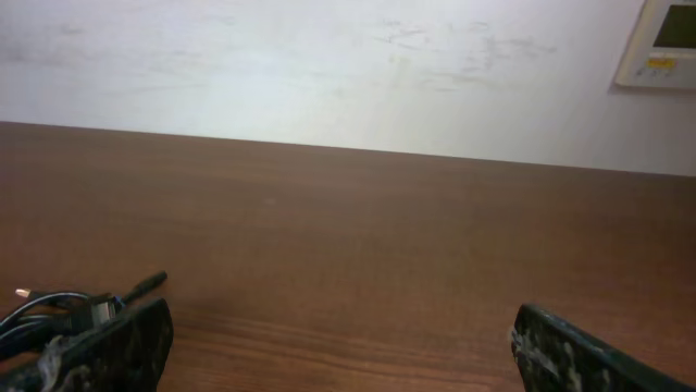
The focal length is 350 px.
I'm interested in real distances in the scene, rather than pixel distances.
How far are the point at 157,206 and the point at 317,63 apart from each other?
319mm

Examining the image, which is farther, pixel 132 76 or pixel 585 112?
pixel 132 76

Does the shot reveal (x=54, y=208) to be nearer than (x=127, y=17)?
Yes

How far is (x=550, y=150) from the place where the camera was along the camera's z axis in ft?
1.94

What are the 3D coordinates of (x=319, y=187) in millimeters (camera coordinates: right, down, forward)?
(-37, -10, 506)

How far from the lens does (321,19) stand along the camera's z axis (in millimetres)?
533

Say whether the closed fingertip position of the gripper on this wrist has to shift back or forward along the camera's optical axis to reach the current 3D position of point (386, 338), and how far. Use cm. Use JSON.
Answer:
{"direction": "forward", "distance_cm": 19.6}

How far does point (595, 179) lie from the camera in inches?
22.21

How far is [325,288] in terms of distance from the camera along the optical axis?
337 mm

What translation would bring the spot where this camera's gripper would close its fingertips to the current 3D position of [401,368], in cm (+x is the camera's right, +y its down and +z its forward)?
(4.3, 9.7, 17.2)

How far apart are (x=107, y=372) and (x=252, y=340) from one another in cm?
23.2

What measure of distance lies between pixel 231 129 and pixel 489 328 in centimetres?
52.6

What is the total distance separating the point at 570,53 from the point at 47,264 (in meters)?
0.71

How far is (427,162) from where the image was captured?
1.947ft

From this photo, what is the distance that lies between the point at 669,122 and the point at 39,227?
883mm

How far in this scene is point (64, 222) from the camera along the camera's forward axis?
16.20 inches

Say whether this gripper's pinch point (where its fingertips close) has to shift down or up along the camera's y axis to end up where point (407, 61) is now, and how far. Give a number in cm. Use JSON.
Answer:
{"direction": "up", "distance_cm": 24.1}

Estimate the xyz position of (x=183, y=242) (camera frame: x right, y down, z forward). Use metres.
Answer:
(-0.179, 0.053, 0.389)

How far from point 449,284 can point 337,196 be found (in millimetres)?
199

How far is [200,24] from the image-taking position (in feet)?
1.82

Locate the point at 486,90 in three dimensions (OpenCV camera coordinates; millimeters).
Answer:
(224, -163, 554)

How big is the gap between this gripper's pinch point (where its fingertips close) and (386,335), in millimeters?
216

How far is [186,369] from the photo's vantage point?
0.852ft

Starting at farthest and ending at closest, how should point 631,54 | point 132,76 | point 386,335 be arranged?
point 132,76 → point 631,54 → point 386,335

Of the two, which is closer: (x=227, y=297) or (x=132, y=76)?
(x=227, y=297)

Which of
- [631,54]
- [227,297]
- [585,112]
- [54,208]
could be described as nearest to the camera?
[227,297]

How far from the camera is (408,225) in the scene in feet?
1.42
